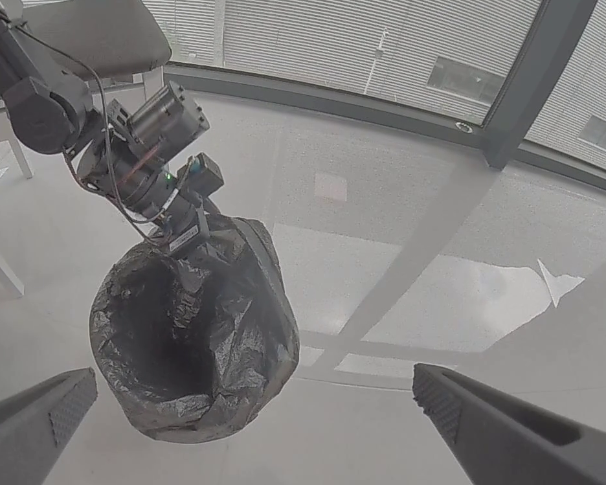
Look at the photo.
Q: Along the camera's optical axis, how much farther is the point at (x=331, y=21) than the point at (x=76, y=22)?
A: ~23.4 inches
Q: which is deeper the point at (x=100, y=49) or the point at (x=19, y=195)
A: the point at (x=19, y=195)
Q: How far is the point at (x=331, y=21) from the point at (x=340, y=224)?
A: ~26.7 inches
